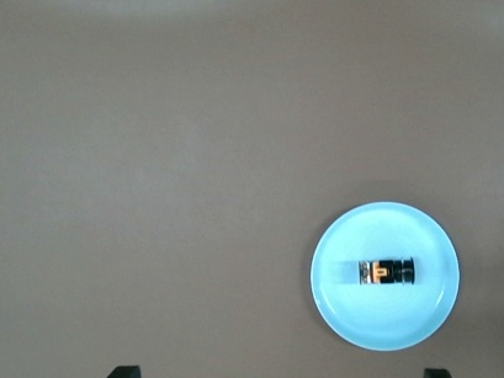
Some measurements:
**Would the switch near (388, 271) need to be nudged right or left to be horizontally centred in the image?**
Left.

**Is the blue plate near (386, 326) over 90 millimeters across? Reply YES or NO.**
YES.

